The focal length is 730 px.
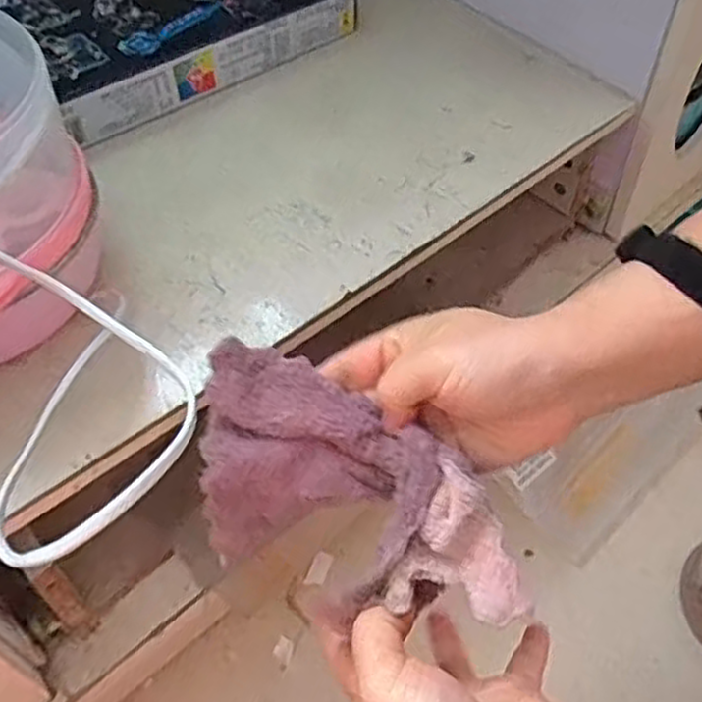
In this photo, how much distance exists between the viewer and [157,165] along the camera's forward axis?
515 millimetres

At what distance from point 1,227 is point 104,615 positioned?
0.242 meters

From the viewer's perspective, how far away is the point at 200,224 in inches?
18.70

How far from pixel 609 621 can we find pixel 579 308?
34.5cm

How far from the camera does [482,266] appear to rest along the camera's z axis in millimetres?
632

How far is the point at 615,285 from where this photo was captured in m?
0.322

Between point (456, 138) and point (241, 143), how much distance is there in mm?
157

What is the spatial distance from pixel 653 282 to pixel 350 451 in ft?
0.509

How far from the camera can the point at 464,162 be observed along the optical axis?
509 mm

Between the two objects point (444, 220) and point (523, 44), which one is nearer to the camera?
point (444, 220)

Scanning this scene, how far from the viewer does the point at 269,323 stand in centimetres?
42.5

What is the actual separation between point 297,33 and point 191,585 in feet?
1.326

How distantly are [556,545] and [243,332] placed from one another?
329 mm

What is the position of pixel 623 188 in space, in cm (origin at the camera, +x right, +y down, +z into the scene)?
(24.6, -14.7, 62.9)

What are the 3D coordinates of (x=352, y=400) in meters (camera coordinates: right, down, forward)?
(0.002, 0.021, 0.349)

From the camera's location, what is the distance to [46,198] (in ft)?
1.283

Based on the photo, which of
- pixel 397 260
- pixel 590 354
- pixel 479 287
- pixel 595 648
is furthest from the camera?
pixel 479 287

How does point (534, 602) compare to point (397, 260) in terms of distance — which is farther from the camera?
point (534, 602)

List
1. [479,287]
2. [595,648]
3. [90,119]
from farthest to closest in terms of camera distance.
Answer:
[479,287] → [595,648] → [90,119]

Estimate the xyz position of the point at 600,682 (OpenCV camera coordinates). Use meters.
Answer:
(0.181, 0.234, 0.551)

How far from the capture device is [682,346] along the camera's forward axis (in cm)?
31.2

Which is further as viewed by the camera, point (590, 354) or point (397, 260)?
point (397, 260)

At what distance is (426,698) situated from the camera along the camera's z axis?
0.954 feet
